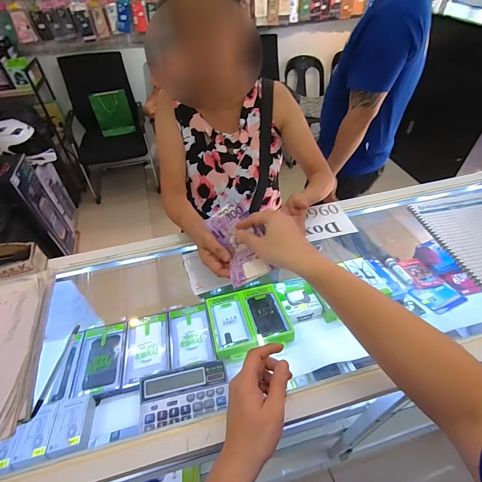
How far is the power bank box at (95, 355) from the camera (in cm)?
71.8
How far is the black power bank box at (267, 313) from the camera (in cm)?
77.5
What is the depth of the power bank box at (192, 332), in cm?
75.0
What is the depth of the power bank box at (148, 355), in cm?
73.9
